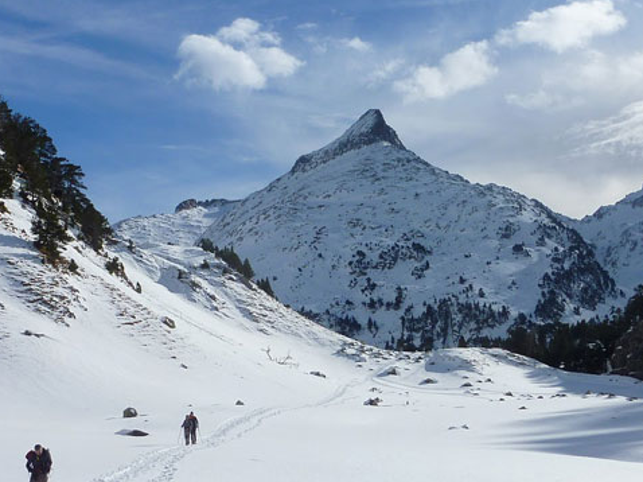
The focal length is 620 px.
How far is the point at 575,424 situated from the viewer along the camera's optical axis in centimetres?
4672

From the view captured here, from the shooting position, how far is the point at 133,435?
3173 cm

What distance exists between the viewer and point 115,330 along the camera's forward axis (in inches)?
2165

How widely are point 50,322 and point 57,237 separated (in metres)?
13.9

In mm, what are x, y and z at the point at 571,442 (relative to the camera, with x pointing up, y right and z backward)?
(-12072, 14556, -38878)

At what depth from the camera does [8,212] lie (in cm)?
6039

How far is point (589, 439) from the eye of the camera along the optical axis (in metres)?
39.5

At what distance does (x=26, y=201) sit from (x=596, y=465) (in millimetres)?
61264

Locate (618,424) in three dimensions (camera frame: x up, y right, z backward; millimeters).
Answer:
(-12749, 19992, -45402)

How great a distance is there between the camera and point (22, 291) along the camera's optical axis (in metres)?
49.3

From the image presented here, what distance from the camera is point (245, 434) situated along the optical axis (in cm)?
3547

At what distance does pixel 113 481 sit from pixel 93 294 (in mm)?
41903

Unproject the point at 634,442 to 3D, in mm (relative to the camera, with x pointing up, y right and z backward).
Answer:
(-11520, 17417, -37553)

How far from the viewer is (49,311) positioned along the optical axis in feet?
163

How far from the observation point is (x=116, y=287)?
208 feet

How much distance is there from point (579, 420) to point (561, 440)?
10.6 m
